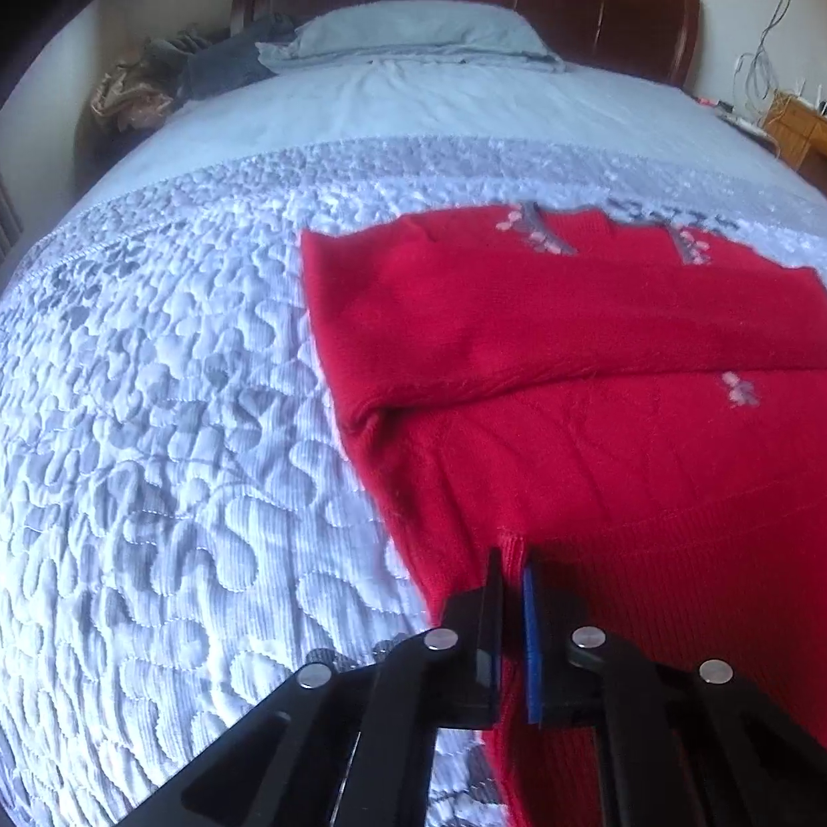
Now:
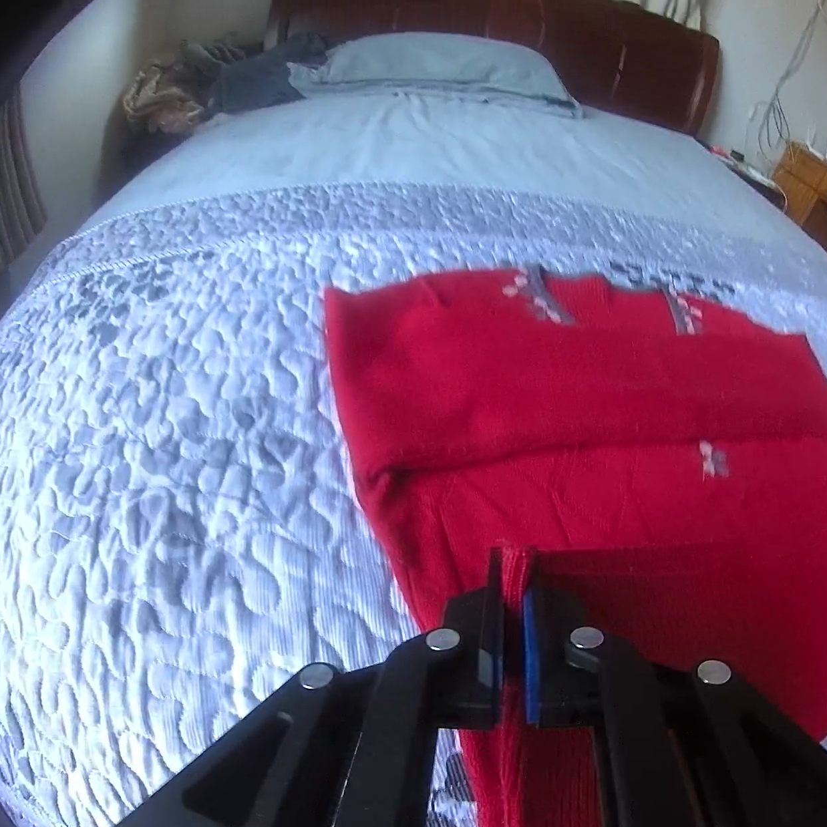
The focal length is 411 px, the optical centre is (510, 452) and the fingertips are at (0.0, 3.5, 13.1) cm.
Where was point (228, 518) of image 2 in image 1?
[199, 485]
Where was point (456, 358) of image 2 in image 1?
[449, 291]
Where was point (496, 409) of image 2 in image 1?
[497, 340]
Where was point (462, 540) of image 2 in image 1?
[467, 485]
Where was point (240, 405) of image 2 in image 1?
[212, 363]
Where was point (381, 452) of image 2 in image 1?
[368, 392]
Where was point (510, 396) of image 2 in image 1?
[512, 327]
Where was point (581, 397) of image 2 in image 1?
[591, 325]
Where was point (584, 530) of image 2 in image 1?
[609, 466]
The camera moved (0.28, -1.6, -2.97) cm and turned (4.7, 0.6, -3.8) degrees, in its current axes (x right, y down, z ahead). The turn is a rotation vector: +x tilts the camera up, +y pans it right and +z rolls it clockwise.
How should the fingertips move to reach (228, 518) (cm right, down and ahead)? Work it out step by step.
In image 1: (199, 485)
Lens distortion: too large to triangulate
Depth by eye ≈ 16.7 cm
Right of the camera ≈ -14.0 cm
Down from the camera ≈ 3.2 cm
Offset = (right, down, depth) - fingertips = (-14.0, 3.2, 16.7) - (0.0, 3.5, 13.1) = (-14.0, -0.3, 3.6) cm
Between the fingers? no
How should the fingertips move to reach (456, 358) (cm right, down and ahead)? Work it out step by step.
In image 1: (449, 291)
Lens distortion: too large to triangulate
Depth by eye ≈ 25.9 cm
Right of the camera ≈ -3.5 cm
Down from the camera ≈ -6.1 cm
Offset = (right, down, depth) - fingertips = (-3.5, -6.1, 25.9) - (0.0, 3.5, 13.1) = (-3.5, -9.6, 12.8) cm
Between the fingers? no
